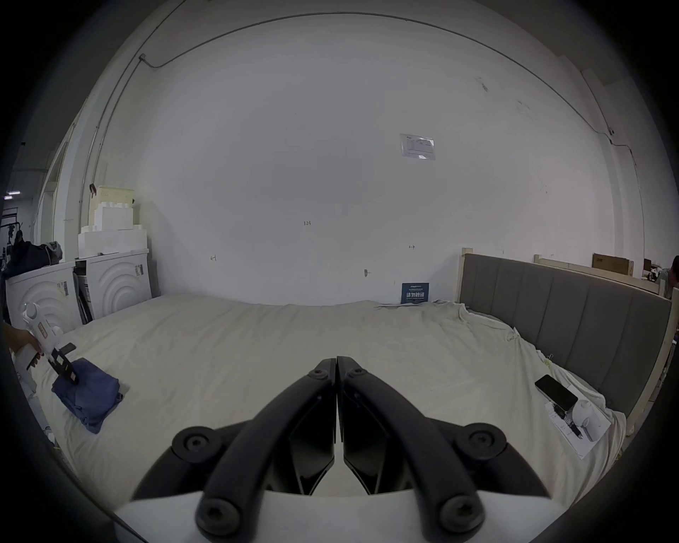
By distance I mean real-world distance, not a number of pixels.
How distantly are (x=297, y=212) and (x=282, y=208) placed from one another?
0.317 ft

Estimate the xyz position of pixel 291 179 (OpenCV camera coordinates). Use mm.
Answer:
(-284, -544, 1076)

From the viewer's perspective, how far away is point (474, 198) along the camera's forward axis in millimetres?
1073

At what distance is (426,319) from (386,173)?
83.3 centimetres

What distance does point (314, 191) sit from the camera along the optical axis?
42.82 inches

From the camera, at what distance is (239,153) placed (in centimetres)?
104.3

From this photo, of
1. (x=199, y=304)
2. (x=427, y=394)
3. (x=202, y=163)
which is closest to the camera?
(x=427, y=394)

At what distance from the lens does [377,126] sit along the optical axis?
3.324ft

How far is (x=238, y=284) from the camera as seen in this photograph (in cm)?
117.4

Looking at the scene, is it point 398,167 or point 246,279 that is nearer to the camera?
point 398,167

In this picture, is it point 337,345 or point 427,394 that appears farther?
point 337,345

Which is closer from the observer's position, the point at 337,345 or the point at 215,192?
the point at 337,345

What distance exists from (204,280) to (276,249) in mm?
580

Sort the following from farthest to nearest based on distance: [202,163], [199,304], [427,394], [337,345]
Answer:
[202,163] → [199,304] → [337,345] → [427,394]

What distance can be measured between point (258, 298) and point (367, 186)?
3.090ft

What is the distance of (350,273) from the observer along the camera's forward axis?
1157 millimetres

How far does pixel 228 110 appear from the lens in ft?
3.21

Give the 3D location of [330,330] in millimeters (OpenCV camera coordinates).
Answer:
(-40, 232, 777)

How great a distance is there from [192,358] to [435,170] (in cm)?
150.2

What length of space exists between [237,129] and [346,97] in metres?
0.74

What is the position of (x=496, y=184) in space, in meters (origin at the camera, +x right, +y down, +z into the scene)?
(1.104, -0.619, 1.048)

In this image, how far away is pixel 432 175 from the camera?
106.1 cm

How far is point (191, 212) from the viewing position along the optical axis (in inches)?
43.49
